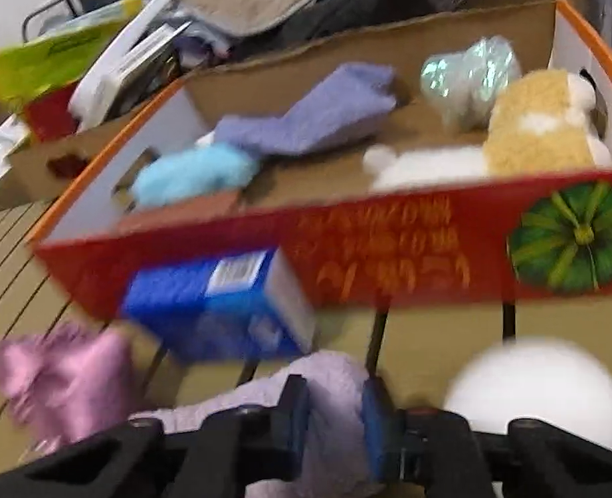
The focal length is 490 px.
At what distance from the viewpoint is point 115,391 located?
0.652 ft

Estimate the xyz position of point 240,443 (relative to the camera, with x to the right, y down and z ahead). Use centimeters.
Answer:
(-1.3, 3.6, 8.7)

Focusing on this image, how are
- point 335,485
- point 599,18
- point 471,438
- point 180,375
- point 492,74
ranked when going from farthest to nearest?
point 599,18
point 492,74
point 180,375
point 335,485
point 471,438

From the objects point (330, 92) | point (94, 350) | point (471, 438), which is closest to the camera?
point (471, 438)

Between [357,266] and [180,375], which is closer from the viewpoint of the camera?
[357,266]

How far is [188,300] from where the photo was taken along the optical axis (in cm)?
19.6

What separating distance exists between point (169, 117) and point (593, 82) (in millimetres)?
316

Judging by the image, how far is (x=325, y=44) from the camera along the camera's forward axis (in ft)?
1.179

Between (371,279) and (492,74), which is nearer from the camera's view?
(371,279)

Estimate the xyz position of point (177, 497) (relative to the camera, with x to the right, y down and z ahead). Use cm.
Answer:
(-1.9, 3.5, 6.2)

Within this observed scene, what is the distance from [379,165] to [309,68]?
0.183 meters

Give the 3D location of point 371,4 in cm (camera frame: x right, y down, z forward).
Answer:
(5.0, -19.5, 35.8)

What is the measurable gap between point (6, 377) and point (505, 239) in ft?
0.825

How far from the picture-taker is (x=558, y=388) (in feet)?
0.428

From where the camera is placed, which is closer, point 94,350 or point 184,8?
point 94,350

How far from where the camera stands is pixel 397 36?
1.111ft

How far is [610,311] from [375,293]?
10.3cm

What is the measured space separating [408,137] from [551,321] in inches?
7.25

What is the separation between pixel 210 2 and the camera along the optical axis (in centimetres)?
47.4

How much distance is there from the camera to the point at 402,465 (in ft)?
0.290

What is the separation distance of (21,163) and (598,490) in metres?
0.564

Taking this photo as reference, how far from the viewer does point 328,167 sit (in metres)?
0.335

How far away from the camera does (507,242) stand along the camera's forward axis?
0.174 metres
